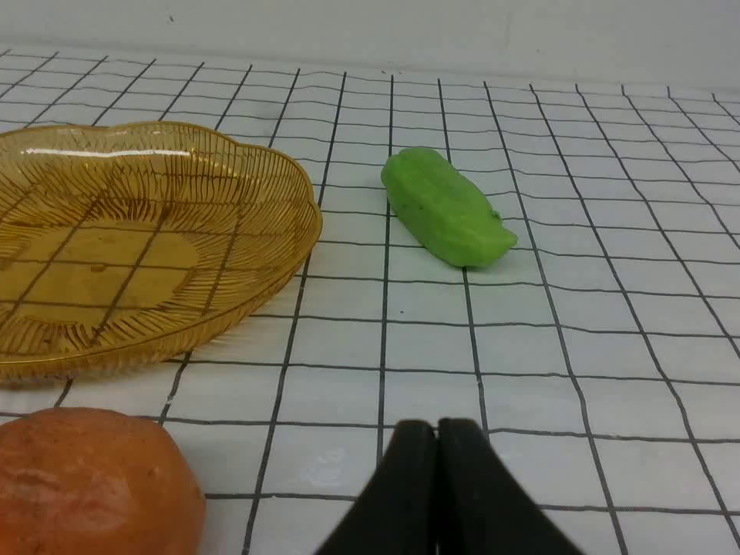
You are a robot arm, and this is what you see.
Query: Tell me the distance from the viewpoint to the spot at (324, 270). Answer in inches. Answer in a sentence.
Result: From the look of it, the spot at (324, 270) is 16.5 inches from the camera.
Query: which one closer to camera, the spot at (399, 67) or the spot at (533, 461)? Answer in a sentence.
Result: Between the spot at (533, 461) and the spot at (399, 67), the nearer to the camera turns out to be the spot at (533, 461).
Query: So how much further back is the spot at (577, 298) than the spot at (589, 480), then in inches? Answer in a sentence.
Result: Taking the spot at (589, 480) as the reference, the spot at (577, 298) is farther away by 4.5 inches.
